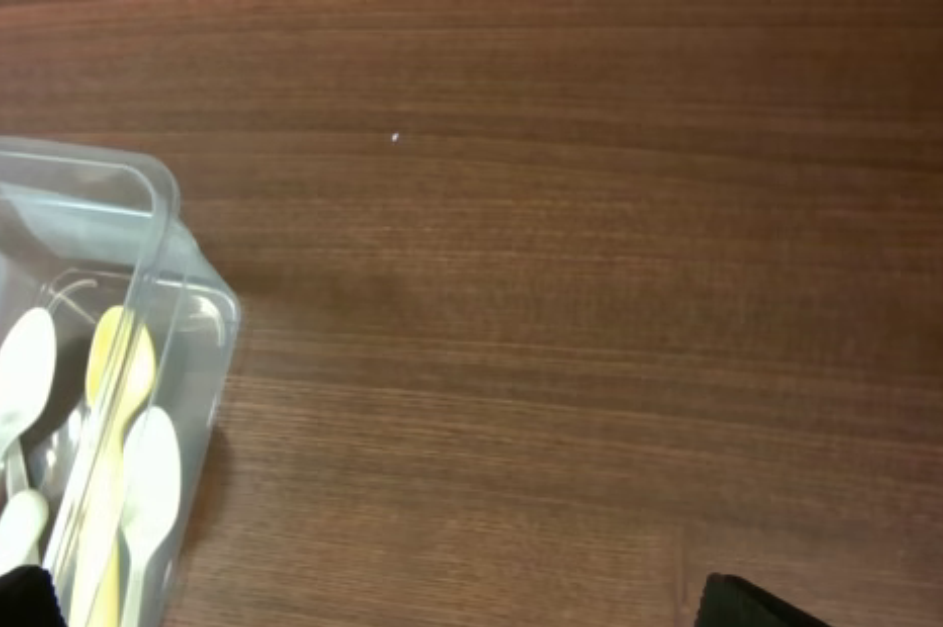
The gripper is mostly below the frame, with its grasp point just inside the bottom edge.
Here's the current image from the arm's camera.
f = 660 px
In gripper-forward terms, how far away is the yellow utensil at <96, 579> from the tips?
14.3 cm more.
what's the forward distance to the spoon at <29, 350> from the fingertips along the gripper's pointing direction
Close to 20.5 cm.
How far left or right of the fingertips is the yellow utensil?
Probably 12.1 cm to the left.
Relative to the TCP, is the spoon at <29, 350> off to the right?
no
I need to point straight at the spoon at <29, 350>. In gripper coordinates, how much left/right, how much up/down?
Aligning the claw with the spoon at <29, 350> in the gripper's frame takes 16.2 cm to the left and 5.0 cm down.
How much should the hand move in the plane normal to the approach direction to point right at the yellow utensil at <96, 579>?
Move 12.1 cm to the left and 13.0 cm down.
